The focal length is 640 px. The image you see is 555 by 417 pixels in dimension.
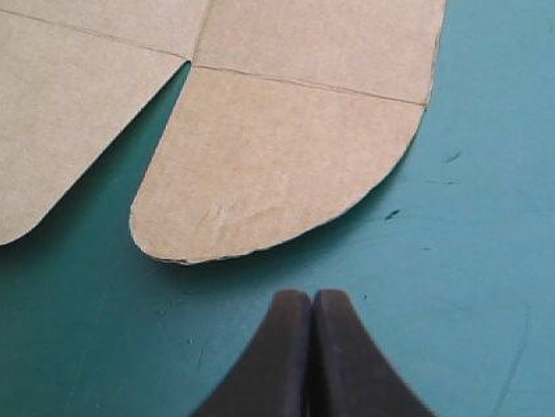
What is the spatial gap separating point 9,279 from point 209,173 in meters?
0.08

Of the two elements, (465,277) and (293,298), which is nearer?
(293,298)

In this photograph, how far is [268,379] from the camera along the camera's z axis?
8.8cm

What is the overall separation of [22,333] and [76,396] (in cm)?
3.0

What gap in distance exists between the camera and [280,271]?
0.764 feet

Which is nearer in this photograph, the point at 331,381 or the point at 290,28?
the point at 331,381

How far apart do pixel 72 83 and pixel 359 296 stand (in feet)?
0.48

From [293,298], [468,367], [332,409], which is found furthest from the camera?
[468,367]

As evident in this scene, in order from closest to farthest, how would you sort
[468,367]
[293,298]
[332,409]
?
[332,409], [293,298], [468,367]

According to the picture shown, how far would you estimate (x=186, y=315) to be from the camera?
23.1 cm

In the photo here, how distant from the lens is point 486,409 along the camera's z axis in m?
0.21

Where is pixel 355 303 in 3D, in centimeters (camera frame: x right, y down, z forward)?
(2.7, 3.3, 22.7)

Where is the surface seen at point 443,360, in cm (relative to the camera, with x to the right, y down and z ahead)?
(5.5, 5.0, 21.8)

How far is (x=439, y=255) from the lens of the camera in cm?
23.0

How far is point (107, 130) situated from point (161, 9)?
61 mm

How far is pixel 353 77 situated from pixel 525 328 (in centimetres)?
11.4

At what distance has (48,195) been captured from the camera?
0.813 feet

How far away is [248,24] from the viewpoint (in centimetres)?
27.1

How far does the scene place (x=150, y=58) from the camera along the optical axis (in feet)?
0.88

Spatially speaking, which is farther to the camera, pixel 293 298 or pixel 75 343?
pixel 75 343

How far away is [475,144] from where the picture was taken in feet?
0.80

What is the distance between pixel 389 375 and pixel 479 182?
16.3 cm

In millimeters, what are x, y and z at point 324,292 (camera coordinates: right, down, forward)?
(9, 15, 118)
